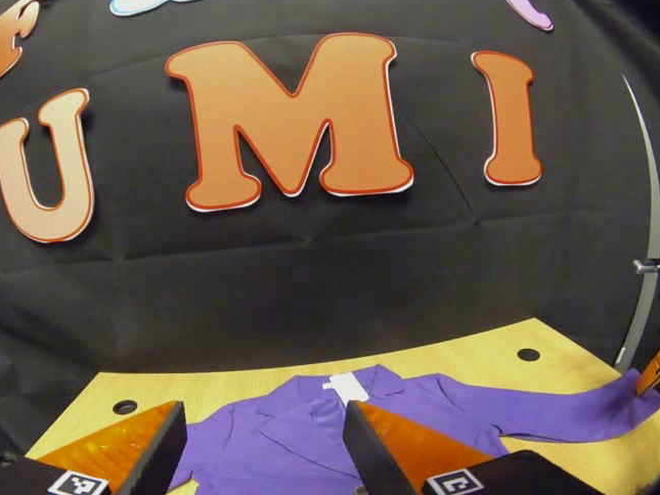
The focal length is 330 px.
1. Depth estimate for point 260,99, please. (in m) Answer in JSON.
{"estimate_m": 0.445}
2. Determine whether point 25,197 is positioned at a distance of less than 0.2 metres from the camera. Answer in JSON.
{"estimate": false}
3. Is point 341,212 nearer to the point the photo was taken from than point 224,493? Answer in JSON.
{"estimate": false}
